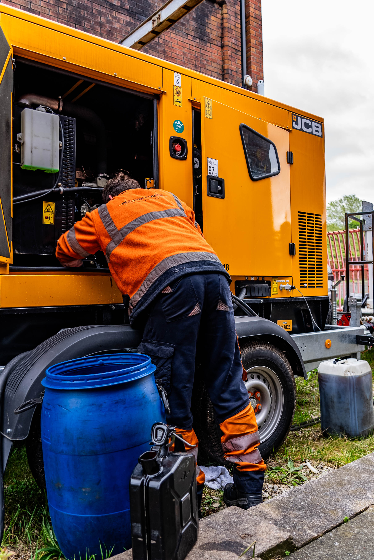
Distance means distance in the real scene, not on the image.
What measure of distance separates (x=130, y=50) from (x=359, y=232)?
738 centimetres

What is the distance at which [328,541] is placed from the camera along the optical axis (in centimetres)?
181

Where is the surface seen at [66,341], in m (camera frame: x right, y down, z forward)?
(-0.60, 0.31, 2.25)

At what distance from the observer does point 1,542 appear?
177 centimetres

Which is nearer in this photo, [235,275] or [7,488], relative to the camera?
[7,488]

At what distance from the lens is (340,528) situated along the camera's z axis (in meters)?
1.92

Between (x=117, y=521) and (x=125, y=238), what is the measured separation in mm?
1360

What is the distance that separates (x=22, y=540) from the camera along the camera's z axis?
6.85 feet

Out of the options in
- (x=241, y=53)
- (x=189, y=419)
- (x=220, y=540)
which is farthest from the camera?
(x=241, y=53)

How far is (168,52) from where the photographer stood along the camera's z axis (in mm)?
7613

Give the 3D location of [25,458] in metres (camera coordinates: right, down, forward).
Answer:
(-1.08, 1.19, 2.98)

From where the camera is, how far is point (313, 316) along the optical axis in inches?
162

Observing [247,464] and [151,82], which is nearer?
[247,464]

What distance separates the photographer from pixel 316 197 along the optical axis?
13.7 ft

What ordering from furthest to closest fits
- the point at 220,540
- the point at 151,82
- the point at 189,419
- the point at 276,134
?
1. the point at 276,134
2. the point at 151,82
3. the point at 189,419
4. the point at 220,540

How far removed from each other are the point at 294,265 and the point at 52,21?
2.56 m

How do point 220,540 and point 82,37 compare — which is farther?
point 82,37

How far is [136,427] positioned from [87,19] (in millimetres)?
6836

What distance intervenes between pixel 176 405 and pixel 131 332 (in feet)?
1.58

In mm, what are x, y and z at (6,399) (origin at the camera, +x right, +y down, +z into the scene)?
(-849, 561, 2104)

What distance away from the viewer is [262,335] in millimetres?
3076

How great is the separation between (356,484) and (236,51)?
8221 millimetres

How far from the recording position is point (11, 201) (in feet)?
7.73
